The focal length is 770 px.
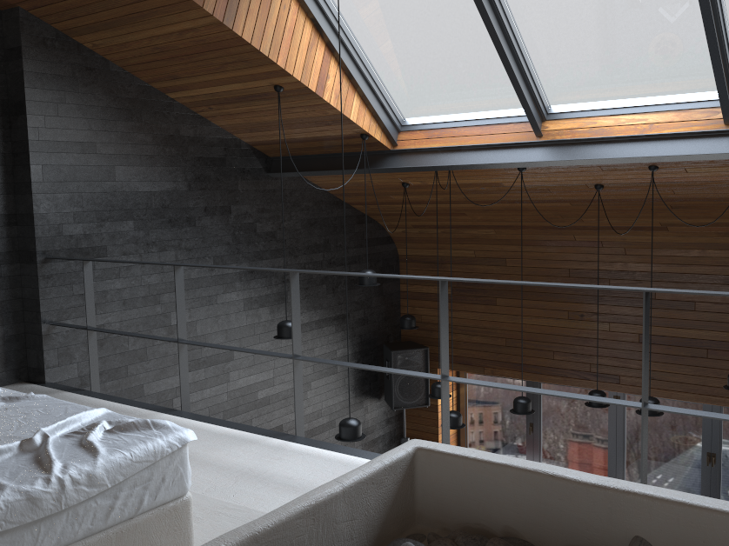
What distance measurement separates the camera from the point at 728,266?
708 cm

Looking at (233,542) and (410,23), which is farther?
(410,23)

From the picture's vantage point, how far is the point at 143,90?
20.0 feet

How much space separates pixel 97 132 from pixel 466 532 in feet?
15.4

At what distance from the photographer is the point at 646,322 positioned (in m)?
3.09

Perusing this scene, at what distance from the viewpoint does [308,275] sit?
7854mm

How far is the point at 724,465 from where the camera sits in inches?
305

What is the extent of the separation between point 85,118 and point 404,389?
4.56m

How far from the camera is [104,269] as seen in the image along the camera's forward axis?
5.89 m

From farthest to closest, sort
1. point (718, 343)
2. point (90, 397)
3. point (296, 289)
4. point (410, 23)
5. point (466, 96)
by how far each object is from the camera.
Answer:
point (718, 343)
point (466, 96)
point (410, 23)
point (90, 397)
point (296, 289)

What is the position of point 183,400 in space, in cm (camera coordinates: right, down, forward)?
(-112, 79, 479)

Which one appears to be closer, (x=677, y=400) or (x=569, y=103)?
(x=569, y=103)

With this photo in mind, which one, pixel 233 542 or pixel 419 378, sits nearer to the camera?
pixel 233 542

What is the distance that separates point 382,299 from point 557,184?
2985mm

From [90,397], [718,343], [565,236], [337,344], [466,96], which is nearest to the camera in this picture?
[90,397]

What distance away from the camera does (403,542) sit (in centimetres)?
204

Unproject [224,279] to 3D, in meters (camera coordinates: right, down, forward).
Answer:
(-1.26, 0.06, 6.91)

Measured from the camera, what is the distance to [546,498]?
201cm

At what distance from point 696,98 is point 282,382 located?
14.7 ft

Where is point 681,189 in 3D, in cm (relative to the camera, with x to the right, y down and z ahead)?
(253, -66, 614)

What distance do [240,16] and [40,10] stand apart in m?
1.42

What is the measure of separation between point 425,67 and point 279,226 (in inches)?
91.2

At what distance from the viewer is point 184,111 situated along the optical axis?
6461mm
